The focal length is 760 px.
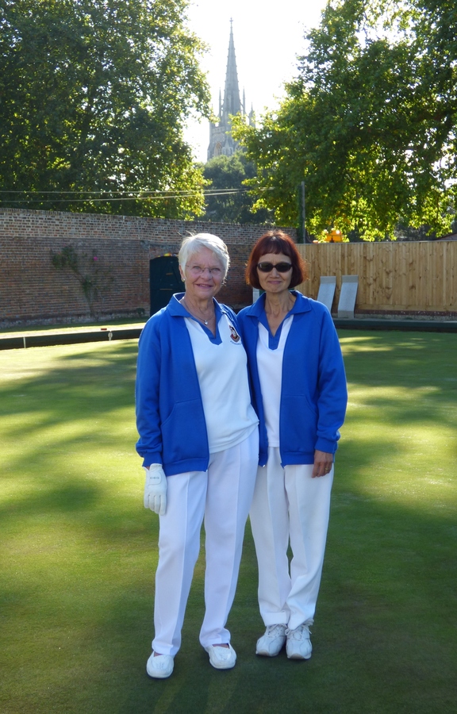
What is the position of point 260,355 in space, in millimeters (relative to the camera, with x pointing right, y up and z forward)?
(121, 4, 2877)

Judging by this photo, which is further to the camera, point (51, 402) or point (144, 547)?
point (51, 402)

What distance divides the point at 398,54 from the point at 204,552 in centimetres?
2418

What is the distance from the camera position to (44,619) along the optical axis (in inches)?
123

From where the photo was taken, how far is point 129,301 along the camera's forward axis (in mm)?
24672

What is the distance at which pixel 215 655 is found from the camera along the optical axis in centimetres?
274

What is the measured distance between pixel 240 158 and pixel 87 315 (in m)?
48.5

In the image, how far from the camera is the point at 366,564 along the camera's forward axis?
371cm

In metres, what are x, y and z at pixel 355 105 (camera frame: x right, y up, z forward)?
(4.12, 8.20, 24.78)

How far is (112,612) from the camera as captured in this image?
3189 mm

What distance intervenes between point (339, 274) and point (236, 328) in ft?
70.2

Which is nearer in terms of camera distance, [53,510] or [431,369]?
[53,510]

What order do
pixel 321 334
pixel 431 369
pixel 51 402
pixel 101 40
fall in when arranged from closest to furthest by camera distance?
pixel 321 334 → pixel 51 402 → pixel 431 369 → pixel 101 40

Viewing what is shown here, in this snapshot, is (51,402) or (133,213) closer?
(51,402)

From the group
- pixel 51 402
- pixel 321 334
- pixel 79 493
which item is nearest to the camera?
pixel 321 334

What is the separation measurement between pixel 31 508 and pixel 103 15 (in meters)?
30.1

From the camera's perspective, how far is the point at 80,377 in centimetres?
1073

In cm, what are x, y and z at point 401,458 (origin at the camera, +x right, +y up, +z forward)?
(131, -77, 577)

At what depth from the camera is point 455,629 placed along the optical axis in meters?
3.01

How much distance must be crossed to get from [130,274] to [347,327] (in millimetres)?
7757

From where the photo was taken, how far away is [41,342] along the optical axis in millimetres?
16281

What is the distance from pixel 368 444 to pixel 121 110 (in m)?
28.3

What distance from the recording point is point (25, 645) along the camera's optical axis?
2893 mm
